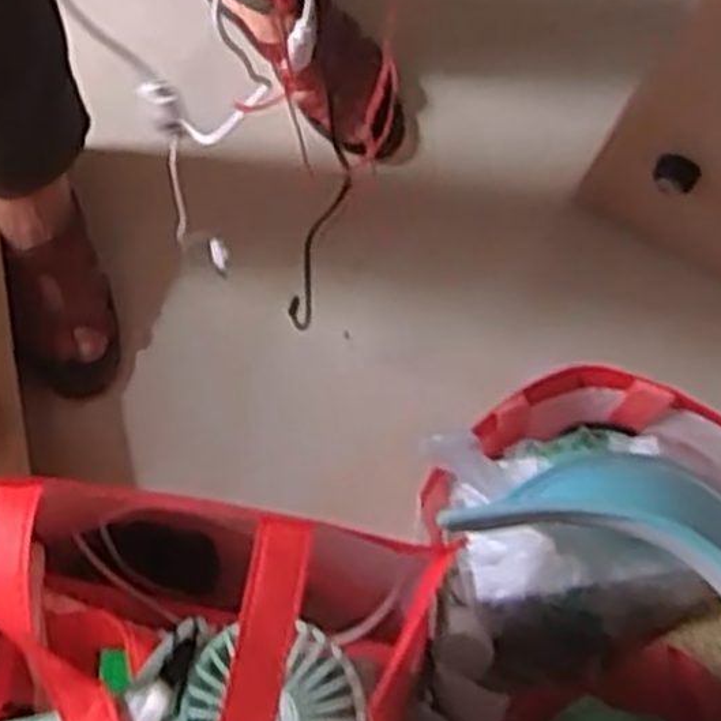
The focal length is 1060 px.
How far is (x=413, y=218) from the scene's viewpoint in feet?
2.818

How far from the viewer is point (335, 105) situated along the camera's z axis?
0.845 meters

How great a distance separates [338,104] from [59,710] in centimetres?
51.4

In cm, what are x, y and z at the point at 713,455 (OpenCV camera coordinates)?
(23.0, 6.0, 71.7)

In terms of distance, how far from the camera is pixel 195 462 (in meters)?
0.786

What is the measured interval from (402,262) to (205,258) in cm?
15.6

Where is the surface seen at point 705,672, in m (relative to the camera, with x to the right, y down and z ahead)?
(0.202, 0.180, 0.664)

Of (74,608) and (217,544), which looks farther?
(217,544)

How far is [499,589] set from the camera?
2.165ft

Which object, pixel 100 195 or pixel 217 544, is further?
pixel 100 195

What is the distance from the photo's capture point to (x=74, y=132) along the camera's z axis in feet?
2.413

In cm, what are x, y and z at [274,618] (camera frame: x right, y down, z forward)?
(-3.7, 10.7, 47.2)

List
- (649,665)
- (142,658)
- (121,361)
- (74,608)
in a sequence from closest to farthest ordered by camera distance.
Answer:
(142,658)
(74,608)
(649,665)
(121,361)

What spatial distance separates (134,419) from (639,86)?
47.2 cm

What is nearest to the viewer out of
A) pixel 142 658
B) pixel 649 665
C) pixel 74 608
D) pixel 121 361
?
pixel 142 658

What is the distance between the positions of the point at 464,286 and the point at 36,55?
368 mm

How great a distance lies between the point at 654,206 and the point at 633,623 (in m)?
0.326

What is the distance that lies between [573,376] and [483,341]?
0.408 feet

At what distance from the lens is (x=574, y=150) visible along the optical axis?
850mm

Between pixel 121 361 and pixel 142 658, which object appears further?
pixel 121 361

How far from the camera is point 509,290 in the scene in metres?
0.835

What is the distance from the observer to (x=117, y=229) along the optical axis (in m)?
0.818

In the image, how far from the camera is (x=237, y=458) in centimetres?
79.5
